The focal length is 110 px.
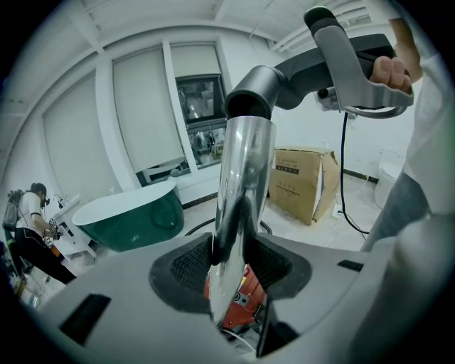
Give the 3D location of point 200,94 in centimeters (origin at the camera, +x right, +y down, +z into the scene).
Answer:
(-42.7, -128.4, 133.5)

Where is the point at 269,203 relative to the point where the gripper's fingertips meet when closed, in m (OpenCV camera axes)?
(0.494, 0.245, 1.161)

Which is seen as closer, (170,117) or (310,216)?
(310,216)

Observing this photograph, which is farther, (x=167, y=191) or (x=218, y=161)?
(x=218, y=161)

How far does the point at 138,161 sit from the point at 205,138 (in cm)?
102.6

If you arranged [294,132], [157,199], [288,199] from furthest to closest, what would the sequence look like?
[294,132]
[288,199]
[157,199]

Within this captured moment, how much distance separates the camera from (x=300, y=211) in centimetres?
88.1

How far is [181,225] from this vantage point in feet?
3.729

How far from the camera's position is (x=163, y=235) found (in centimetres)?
95.4

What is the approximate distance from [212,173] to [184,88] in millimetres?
1339

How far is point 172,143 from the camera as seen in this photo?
133.9 cm

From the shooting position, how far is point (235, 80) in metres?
1.216

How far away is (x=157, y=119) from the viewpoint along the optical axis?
115.4 cm

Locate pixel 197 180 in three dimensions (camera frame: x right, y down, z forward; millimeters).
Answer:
(-441, 7, 1444)

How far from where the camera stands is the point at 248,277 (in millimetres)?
301

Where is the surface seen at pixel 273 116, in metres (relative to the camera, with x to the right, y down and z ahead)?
(0.868, -1.234, 1.824)

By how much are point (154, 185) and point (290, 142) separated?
2272mm

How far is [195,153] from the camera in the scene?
64.15 inches

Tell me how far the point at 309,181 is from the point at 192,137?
1562 mm

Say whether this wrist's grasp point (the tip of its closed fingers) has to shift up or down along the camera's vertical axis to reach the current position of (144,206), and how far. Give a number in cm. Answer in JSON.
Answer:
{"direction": "down", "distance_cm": 17.3}

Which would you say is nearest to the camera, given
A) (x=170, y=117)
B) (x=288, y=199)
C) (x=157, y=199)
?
(x=157, y=199)

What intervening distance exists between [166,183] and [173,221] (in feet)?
1.448

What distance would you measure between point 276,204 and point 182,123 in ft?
5.014

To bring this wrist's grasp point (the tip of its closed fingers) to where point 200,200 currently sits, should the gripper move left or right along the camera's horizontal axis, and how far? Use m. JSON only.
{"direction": "left", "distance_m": 0.431}

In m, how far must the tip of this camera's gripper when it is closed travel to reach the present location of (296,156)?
0.874

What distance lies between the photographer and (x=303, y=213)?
0.844 meters
